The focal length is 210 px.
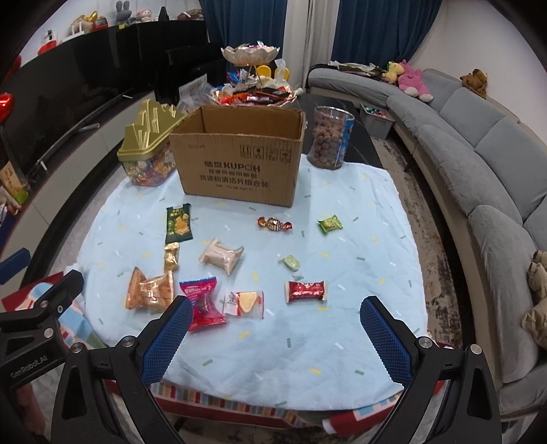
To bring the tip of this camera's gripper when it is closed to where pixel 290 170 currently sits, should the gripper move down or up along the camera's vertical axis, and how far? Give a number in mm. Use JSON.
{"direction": "up", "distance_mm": 142}

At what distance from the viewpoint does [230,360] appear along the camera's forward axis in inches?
9.46

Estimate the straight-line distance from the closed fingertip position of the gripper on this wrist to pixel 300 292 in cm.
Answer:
17.2

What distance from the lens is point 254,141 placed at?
0.978 feet

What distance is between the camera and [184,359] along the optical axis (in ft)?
0.764

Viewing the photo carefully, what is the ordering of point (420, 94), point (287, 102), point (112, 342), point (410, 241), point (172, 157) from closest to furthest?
1. point (112, 342)
2. point (410, 241)
3. point (172, 157)
4. point (287, 102)
5. point (420, 94)

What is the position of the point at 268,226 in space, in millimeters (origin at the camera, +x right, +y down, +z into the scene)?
(-15, -15, 371)

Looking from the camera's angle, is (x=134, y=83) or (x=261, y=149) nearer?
(x=261, y=149)

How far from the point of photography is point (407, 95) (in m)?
1.429

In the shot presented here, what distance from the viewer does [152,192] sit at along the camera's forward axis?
42.3cm

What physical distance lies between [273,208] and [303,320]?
218mm

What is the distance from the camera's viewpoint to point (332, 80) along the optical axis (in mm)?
1450

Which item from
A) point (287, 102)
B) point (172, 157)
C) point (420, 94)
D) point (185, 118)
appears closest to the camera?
point (185, 118)

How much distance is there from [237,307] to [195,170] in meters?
0.255

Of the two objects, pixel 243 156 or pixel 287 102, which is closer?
pixel 243 156

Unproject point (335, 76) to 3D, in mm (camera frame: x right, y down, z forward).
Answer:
(532, -1432, 1447)

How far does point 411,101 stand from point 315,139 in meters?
1.634

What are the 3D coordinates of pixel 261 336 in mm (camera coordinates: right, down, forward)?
(-21, 138, 264)

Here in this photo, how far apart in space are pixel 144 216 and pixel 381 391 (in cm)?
52.8

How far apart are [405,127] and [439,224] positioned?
2.474 feet

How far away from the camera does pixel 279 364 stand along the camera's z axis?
24.1 cm

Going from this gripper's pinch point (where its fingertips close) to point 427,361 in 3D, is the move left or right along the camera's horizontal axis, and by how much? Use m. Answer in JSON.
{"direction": "right", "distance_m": 0.054}

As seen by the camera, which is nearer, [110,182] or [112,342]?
[112,342]

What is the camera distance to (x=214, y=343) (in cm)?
25.3

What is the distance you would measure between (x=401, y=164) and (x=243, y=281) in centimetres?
151.3

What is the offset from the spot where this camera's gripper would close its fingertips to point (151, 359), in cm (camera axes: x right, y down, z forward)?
(-5.1, 1.2, -6.7)

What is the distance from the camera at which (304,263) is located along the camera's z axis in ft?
1.107
